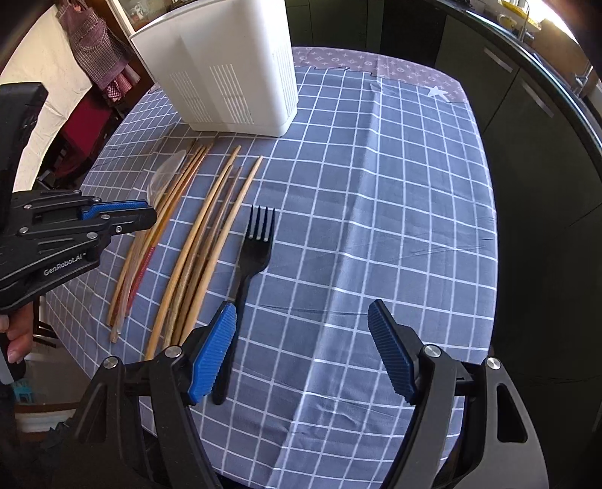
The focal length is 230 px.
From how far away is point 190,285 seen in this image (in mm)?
180

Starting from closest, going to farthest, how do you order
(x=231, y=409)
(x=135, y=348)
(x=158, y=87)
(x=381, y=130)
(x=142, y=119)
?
1. (x=231, y=409)
2. (x=135, y=348)
3. (x=381, y=130)
4. (x=142, y=119)
5. (x=158, y=87)

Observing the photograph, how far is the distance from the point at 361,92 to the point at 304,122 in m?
0.09

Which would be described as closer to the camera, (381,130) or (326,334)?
(326,334)

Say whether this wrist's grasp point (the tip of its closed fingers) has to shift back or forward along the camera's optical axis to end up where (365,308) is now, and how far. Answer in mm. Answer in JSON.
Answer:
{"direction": "forward", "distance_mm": 35}

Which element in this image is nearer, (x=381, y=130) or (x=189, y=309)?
(x=189, y=309)

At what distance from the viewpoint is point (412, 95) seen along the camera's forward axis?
22.9cm

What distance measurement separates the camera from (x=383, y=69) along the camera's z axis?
0.25m

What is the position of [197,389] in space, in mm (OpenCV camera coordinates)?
(-33, 46, 61)

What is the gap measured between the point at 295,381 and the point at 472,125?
13.75 inches

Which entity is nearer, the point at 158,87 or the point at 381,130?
the point at 381,130

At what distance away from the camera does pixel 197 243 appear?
0.628 feet

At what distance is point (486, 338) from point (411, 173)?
0.17 metres

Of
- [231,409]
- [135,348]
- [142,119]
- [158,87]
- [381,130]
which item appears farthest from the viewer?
[158,87]

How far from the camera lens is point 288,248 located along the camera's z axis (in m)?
0.18

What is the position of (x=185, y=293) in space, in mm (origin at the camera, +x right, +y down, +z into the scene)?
(-98, 39, 181)

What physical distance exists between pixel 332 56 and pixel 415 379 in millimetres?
410

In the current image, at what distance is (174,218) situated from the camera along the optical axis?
0.679 feet

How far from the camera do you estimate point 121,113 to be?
3.184 feet

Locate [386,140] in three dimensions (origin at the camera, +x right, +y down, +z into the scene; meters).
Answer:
(0.090, -0.110, 0.207)

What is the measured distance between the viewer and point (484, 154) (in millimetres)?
195

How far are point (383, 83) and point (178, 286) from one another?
13.46 inches

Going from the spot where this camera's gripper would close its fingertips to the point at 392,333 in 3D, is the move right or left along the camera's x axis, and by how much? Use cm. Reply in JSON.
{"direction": "right", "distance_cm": 3.6}

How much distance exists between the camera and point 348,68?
25.7cm

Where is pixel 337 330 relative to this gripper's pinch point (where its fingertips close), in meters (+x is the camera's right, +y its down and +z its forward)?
(0.027, 0.024, 0.032)

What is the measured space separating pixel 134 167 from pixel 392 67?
40.6 centimetres

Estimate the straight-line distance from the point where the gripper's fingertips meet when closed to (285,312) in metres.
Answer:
0.04
